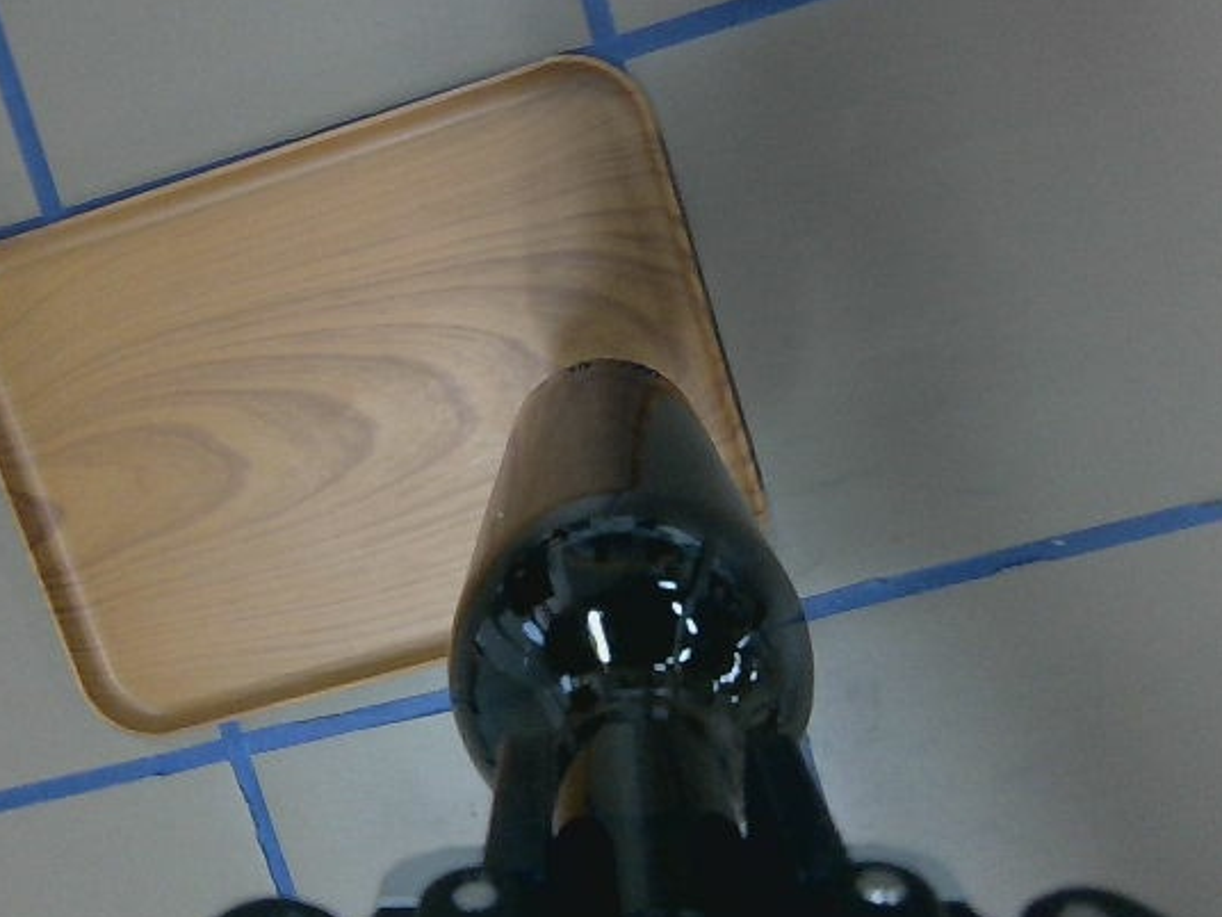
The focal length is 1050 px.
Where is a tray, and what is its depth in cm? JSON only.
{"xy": [251, 375], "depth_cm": 44.4}
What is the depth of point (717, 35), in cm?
41.1
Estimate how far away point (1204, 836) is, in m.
0.449
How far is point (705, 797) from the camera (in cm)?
14.7
